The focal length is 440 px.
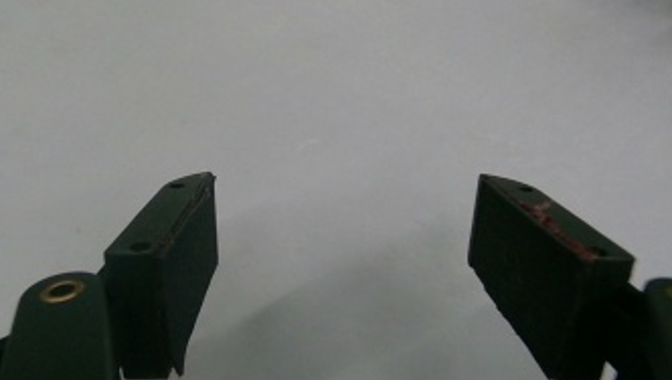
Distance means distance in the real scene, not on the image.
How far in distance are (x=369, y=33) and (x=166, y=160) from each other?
0.362 feet

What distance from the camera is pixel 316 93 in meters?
0.18

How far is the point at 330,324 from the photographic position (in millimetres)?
120

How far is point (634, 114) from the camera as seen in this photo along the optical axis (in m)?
0.17

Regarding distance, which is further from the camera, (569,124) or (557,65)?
(557,65)

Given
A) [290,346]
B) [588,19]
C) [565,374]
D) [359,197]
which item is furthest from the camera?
[588,19]

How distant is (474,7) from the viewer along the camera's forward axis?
22.0 cm

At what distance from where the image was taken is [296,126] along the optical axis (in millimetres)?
166

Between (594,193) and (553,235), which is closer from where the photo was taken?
(553,235)

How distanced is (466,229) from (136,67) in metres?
0.15

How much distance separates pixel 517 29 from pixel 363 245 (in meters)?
0.14

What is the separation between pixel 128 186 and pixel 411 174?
0.10 m

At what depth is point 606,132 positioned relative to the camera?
168 millimetres

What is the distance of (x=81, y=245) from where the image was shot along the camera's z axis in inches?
5.20

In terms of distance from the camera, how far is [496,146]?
16.2 cm

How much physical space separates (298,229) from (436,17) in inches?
5.34

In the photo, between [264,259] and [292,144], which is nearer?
[264,259]

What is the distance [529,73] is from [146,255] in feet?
0.57

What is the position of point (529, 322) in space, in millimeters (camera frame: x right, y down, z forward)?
(35, 24, 83)

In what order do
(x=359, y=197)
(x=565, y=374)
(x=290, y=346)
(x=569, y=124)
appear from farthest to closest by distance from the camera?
(x=569, y=124) > (x=359, y=197) > (x=290, y=346) > (x=565, y=374)

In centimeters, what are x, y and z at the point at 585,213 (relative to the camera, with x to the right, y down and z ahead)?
(7.9, 0.7, 14.5)

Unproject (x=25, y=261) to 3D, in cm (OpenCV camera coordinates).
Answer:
(-9.6, 2.2, 12.8)

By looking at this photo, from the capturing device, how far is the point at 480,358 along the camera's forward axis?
4.58 inches
